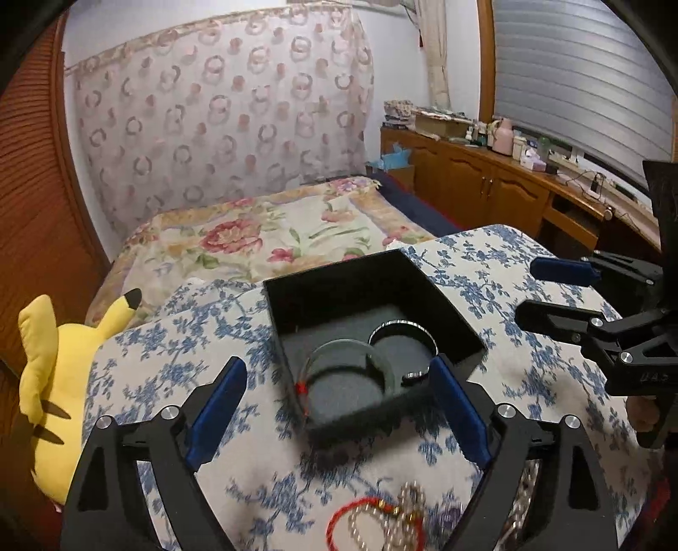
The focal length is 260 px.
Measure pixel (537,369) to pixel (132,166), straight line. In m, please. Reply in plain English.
Estimated: 2.211 meters.
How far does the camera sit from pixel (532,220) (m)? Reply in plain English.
That's 1.023 meters.
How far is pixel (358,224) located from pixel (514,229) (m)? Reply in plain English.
Best guess: 0.654 meters.
